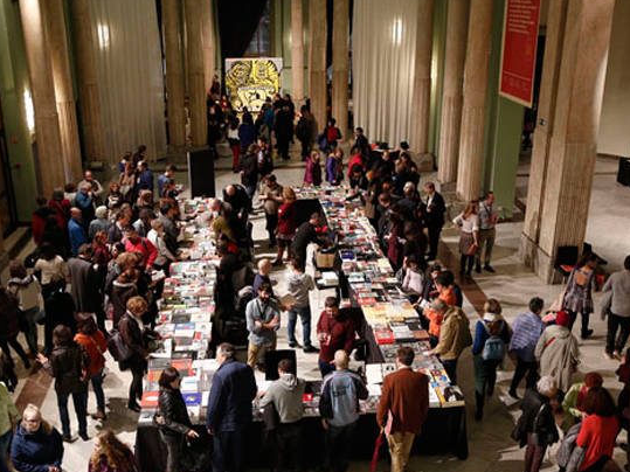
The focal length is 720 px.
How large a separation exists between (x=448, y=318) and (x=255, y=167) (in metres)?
7.92

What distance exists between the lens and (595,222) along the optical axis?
15415 mm

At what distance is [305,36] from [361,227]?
19.1m

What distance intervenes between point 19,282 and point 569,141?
8.22m

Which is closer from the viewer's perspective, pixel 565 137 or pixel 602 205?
pixel 565 137

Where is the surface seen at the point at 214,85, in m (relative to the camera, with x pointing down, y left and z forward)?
(-5.26, 3.52, 25.14)

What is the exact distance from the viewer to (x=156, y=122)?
2077 cm

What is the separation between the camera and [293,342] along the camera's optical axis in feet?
32.3

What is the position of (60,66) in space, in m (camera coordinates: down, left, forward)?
(-3.80, 5.70, 15.97)

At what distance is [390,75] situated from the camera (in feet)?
66.0

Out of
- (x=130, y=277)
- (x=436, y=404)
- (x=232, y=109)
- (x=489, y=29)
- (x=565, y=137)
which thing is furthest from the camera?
(x=232, y=109)

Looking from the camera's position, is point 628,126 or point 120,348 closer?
point 120,348

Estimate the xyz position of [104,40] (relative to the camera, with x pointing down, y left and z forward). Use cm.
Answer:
(-507, 545, 1852)

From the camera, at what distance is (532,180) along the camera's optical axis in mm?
12477

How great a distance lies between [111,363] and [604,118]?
15.9 m

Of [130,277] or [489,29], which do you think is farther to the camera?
[489,29]

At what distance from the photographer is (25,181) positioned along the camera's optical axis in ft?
47.3

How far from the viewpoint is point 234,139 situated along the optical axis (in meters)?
19.4

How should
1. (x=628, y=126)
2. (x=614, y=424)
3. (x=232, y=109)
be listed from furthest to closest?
1. (x=232, y=109)
2. (x=628, y=126)
3. (x=614, y=424)

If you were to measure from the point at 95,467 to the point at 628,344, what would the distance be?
7555 millimetres

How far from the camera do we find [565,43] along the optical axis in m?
11.0

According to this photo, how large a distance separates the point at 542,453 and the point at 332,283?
453 centimetres

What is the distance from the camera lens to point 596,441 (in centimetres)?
617
